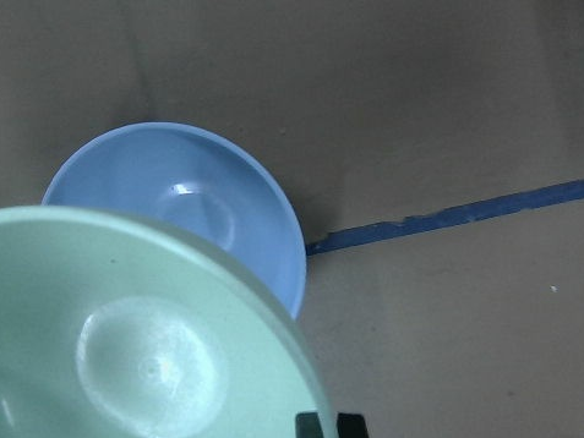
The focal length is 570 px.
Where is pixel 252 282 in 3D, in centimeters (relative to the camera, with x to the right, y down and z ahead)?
(-1.1, 1.7, 15.2)

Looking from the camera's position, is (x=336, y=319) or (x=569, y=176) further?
(x=336, y=319)

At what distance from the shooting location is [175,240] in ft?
0.486

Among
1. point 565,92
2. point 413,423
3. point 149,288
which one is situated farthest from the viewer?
point 413,423

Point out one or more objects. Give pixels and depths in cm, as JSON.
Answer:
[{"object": "blue bowl", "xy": [187, 201], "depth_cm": 31.0}, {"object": "green bowl", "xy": [91, 379], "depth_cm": 20.1}]

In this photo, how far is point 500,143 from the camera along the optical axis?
0.966 ft

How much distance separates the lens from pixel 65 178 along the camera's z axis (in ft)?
0.893

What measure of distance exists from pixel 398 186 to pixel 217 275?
7.05 inches

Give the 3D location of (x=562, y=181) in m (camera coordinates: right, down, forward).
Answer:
(0.140, -0.019, 0.294)

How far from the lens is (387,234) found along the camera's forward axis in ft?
1.020

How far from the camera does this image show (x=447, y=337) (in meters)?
0.318

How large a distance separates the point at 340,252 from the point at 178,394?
0.142 meters

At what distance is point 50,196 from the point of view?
0.273 metres

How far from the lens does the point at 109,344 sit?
0.653ft

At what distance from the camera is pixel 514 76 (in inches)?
11.30

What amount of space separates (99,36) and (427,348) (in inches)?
9.89

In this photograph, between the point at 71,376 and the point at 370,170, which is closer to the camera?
the point at 71,376

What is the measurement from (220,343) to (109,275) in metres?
0.042
